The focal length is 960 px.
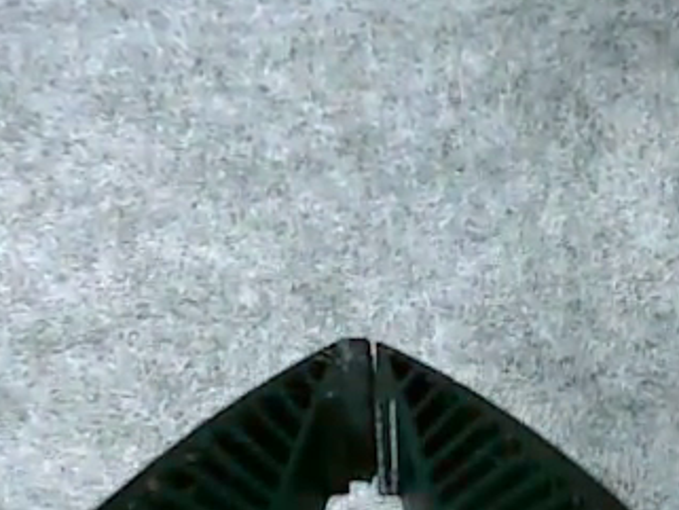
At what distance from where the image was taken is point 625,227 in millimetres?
185

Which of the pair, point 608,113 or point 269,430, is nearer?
point 269,430

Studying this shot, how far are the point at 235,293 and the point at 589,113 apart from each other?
0.079m

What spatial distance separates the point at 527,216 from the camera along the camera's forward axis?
0.186 meters

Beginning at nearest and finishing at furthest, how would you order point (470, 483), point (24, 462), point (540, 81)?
1. point (470, 483)
2. point (540, 81)
3. point (24, 462)

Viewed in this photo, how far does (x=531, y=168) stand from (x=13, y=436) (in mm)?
126

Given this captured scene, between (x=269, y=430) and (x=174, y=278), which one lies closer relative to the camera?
(x=269, y=430)

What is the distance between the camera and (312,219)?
0.629 feet

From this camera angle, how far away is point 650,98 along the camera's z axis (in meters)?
0.175

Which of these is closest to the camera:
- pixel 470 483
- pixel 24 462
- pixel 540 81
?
pixel 470 483

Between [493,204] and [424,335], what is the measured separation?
3.2 cm

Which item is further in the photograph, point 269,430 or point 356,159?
point 356,159

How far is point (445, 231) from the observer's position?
19.0cm

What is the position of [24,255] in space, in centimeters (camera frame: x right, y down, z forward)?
(-6.4, 0.0, 20.2)

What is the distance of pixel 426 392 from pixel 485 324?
0.073 m

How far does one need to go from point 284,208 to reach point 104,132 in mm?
37

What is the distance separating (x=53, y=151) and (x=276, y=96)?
46 mm

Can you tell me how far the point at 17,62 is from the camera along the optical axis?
0.613 feet

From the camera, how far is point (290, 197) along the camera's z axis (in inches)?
7.51

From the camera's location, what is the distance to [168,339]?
20.5 centimetres

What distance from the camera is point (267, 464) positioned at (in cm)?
10.9

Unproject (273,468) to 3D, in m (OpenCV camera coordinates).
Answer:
(-0.007, 0.024, 0.108)

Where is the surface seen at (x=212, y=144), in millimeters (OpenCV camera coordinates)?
(-25, -21, 188)
